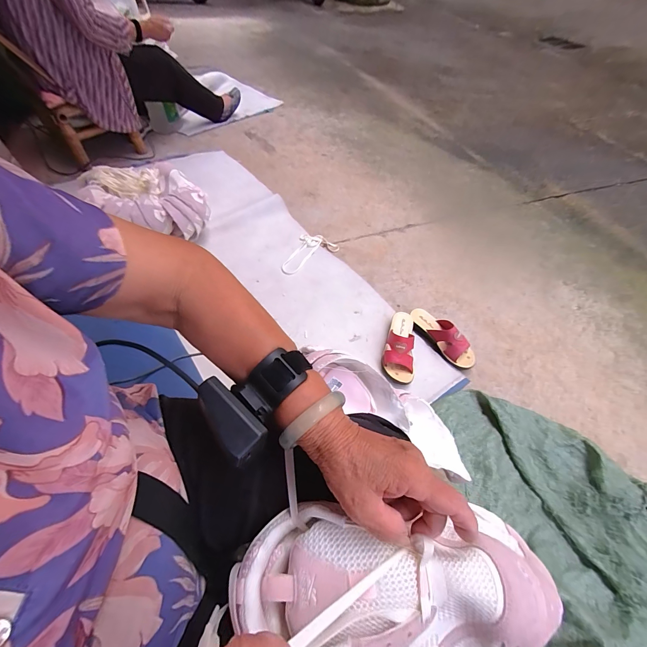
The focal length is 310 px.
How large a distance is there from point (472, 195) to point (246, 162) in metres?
1.113

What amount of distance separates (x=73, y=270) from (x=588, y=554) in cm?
96.0

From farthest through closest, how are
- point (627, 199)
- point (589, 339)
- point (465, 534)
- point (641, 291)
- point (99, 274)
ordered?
point (627, 199) > point (641, 291) > point (589, 339) > point (465, 534) > point (99, 274)

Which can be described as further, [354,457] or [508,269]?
[508,269]

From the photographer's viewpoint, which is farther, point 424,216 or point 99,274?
point 424,216

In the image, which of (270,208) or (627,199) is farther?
(627,199)

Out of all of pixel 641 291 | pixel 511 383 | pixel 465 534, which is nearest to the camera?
pixel 465 534

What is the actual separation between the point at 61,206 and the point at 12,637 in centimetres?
21.9

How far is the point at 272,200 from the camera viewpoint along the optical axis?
129.3 cm

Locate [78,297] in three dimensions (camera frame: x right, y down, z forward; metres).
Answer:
(-0.158, -0.017, 0.201)

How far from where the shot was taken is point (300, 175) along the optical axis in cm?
145.8

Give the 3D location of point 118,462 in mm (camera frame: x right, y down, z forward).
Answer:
(-134, 91, 204)

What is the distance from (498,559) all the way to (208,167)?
65.86 inches

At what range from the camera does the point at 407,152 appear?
1.632 m

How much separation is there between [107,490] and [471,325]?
1.016m

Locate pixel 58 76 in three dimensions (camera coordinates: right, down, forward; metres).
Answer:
(-0.935, -0.873, 1.102)

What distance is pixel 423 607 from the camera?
22.6cm

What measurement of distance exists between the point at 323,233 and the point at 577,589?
116.4cm

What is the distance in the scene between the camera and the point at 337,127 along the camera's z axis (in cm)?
180.3

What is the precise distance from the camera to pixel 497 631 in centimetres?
22.3

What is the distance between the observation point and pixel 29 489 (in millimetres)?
160

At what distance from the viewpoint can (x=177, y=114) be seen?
1589 millimetres

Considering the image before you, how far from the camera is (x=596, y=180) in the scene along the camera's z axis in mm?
1653
